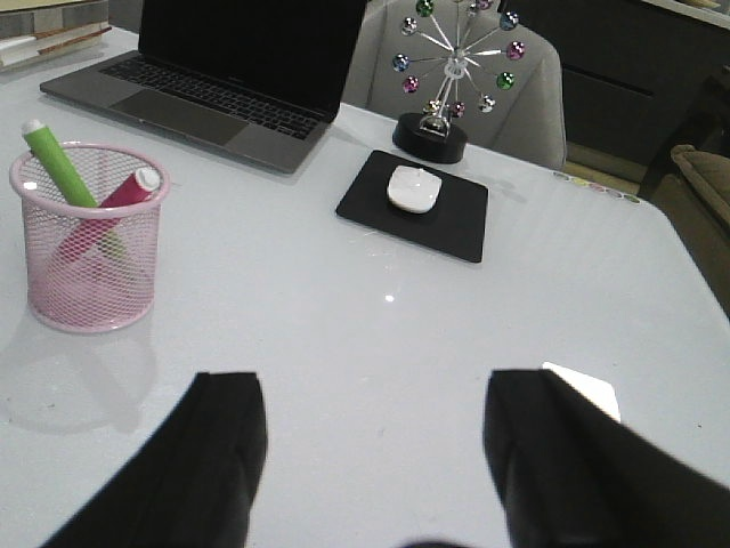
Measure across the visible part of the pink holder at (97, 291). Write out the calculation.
Physical size ~ 12.6 cm
Edges: (84, 144), (112, 328)
Apparent size = sqrt((112 - 84)**2 + (328 - 144)**2) = 186 px
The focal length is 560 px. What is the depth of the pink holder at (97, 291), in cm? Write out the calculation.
Distance = focal length * physical size / apparent size = 560 * 12.6 / 186 = 37.9 cm
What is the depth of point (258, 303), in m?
0.445
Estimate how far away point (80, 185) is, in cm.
36.7
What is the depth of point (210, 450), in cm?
8.9
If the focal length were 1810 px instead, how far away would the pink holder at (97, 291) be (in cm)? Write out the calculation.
Distance = focal length * physical size / apparent size = 1810 * 12.6 / 186 = 122.6 cm
